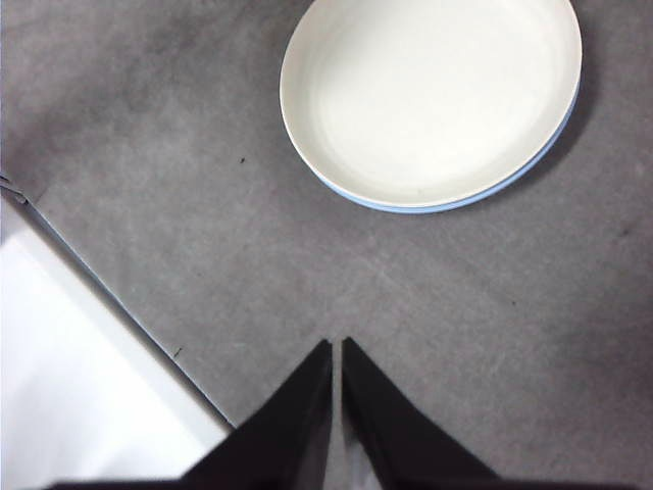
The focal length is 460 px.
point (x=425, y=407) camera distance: 28.4 cm.
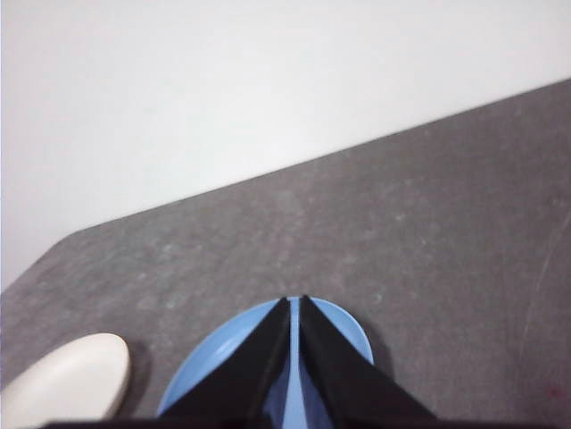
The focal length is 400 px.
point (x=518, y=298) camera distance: 34.4 cm.
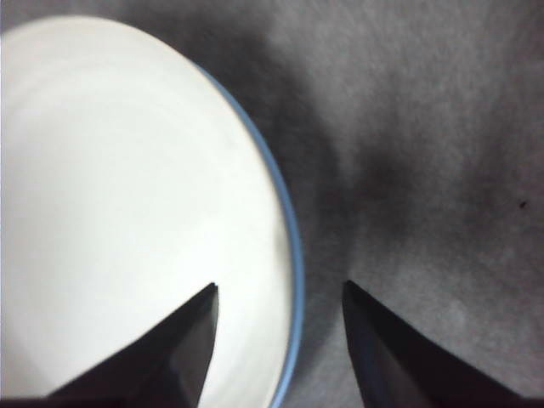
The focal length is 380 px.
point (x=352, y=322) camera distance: 10.8 cm.
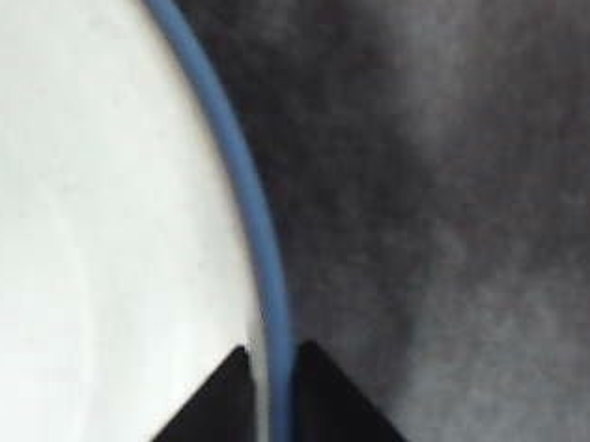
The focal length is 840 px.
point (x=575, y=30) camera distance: 12.8 cm.
